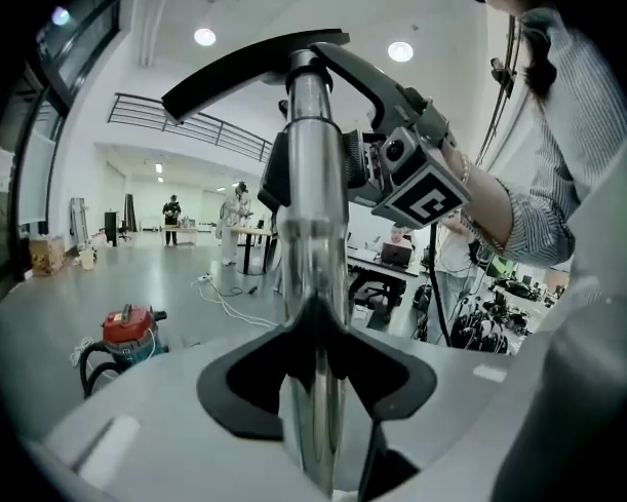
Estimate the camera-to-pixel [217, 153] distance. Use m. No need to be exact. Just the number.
3.6
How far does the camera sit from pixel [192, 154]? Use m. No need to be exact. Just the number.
3.1
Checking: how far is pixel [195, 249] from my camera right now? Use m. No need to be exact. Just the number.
3.5
